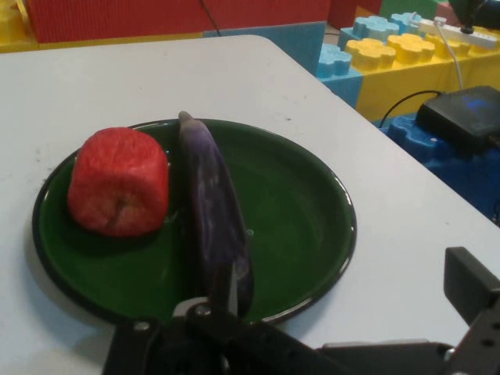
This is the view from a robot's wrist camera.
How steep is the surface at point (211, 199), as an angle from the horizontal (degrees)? Approximately 1°
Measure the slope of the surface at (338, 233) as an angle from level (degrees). Approximately 48°
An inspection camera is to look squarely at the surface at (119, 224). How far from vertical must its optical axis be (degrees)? Approximately 82°
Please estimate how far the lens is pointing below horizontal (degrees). Approximately 38°
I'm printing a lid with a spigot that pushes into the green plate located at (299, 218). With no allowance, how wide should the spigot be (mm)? Approximately 213mm
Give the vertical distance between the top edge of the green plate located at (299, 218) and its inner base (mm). Approximately 30mm
